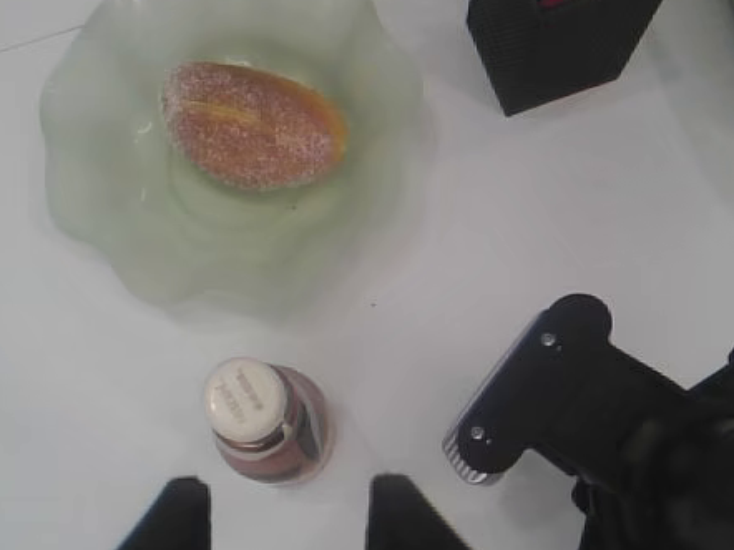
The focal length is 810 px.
Q1. What width must the gripper clear to close on the bread @ x=256, y=122?
A1. I'd say 0.066 m.

Q2. Farther one, the coffee @ x=266, y=422 or the plate @ x=113, y=200?
A2. The farther one is the plate.

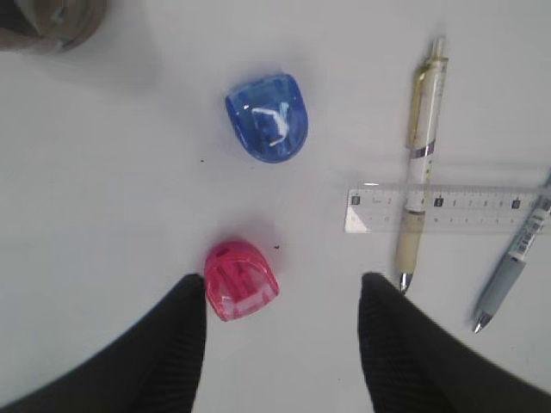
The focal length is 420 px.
Q3. What width must the gripper clear to close on the blue sharpener @ x=269, y=116?
A3. I'd say 0.036 m.

Q4. Farther one, the blue sharpener @ x=269, y=116 or the cream pen @ x=417, y=154?
A4. The farther one is the cream pen.

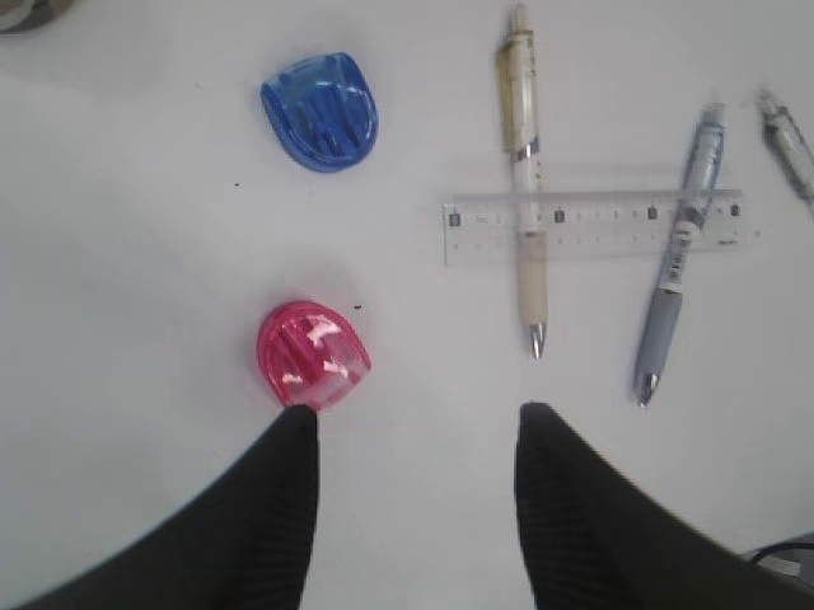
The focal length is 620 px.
Q5. What width must the gripper clear to close on the pink pencil sharpener @ x=314, y=355?
A5. I'd say 0.036 m.

